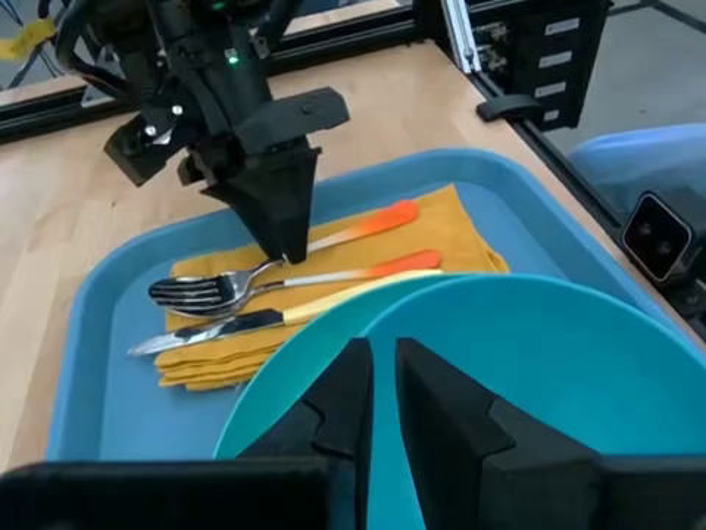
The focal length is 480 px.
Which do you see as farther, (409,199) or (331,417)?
(409,199)

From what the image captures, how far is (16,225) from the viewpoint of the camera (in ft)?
1.448

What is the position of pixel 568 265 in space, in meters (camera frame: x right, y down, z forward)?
(0.134, 0.000, 0.303)

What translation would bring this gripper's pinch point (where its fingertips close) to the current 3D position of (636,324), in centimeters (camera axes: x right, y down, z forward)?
(10.8, 0.4, 8.4)

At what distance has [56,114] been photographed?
56.1 centimetres

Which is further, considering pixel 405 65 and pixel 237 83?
pixel 405 65

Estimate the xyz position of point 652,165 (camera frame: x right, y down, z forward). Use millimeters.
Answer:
(456, -151, 741)

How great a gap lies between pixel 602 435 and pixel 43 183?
54.2 centimetres

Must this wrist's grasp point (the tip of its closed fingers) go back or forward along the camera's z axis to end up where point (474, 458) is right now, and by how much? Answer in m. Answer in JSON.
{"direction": "back", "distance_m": 0.049}

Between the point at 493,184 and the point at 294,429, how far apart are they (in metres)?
0.348

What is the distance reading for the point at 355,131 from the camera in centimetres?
47.8

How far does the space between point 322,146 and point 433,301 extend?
29.0 cm

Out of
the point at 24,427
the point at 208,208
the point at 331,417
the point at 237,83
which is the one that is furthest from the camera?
the point at 208,208

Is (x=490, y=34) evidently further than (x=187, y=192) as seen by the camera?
Yes

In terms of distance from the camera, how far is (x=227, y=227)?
382 millimetres

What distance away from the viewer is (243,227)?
384 mm

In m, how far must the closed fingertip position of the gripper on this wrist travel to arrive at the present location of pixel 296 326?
0.202

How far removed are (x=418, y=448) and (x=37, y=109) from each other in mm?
690

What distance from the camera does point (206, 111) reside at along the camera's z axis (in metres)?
0.267

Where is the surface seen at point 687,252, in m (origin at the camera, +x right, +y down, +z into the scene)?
(0.188, -0.007, 0.274)

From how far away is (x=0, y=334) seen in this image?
0.347 m

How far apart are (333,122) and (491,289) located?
12.2 cm

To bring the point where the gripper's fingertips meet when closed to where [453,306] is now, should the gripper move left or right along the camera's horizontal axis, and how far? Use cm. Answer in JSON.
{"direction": "right", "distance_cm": 4.1}

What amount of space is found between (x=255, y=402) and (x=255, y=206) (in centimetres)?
12.5

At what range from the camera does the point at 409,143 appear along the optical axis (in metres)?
0.451

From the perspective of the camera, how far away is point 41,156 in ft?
1.732

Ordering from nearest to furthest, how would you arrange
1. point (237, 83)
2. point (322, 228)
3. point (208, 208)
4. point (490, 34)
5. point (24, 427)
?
point (237, 83), point (24, 427), point (322, 228), point (208, 208), point (490, 34)
